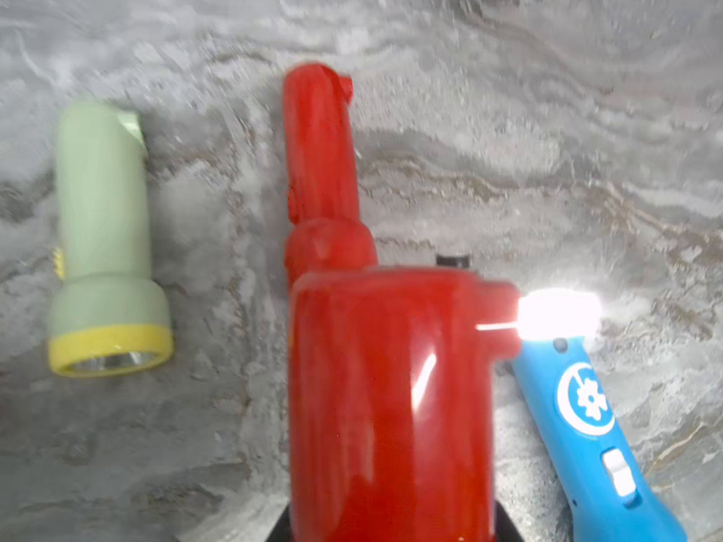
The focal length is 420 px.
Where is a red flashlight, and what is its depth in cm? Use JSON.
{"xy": [391, 454], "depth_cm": 6.2}
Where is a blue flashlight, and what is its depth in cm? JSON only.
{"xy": [598, 454], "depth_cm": 18.7}
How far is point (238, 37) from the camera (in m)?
0.247
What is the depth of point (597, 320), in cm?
23.9
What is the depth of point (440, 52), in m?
0.263
